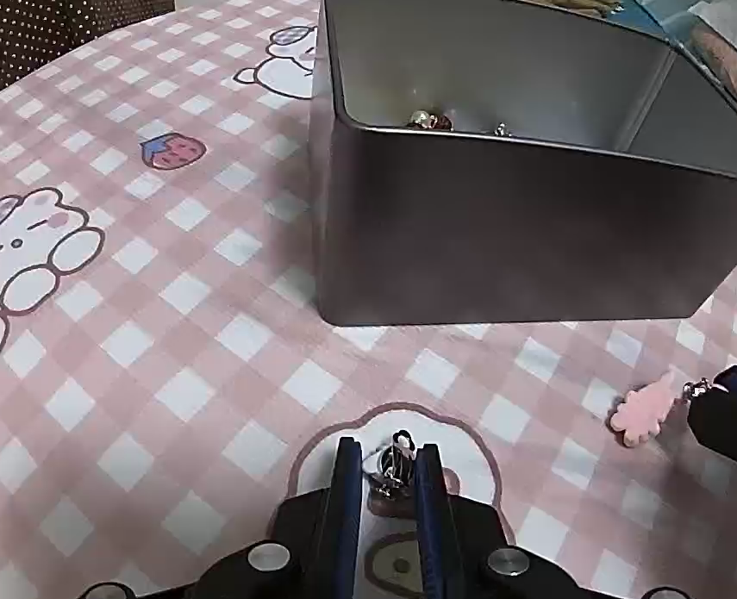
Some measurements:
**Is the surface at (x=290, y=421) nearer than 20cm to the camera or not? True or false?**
true

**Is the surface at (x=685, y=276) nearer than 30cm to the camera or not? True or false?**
true

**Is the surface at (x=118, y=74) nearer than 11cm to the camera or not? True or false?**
false

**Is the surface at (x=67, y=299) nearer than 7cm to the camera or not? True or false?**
false

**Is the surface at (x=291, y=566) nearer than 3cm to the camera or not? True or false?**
false

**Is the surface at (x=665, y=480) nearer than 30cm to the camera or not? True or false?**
true

